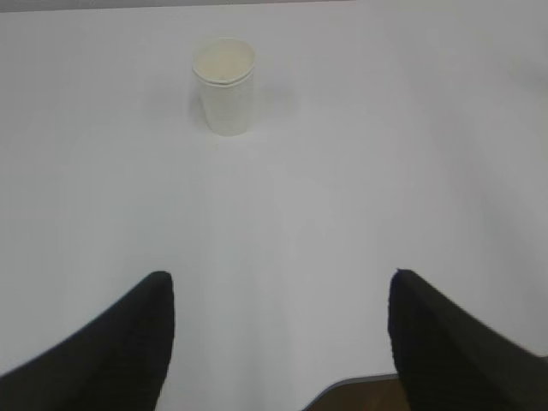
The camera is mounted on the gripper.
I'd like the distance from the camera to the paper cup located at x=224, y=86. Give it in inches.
roughly 16.7 inches

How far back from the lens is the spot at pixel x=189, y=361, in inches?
roughly 13.2 inches

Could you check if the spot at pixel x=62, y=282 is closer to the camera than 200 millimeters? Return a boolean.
false

